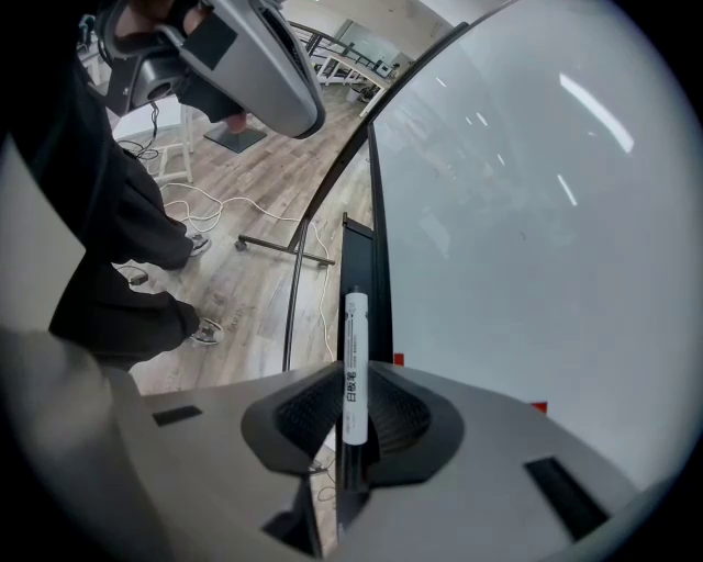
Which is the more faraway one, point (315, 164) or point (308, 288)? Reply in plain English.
Point (315, 164) lies farther out.
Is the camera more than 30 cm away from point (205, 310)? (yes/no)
yes
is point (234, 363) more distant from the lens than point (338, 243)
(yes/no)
no
